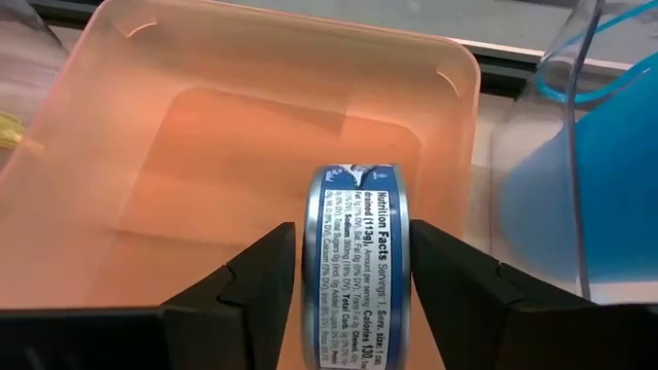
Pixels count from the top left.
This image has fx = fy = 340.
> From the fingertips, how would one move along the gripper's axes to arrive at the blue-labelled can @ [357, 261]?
Left: 0.1 inches, then down: 0.1 inches, then back: 0.4 inches.
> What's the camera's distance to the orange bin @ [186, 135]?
Approximately 8.3 inches.
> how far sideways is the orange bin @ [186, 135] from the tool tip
Left: 3.9 inches.
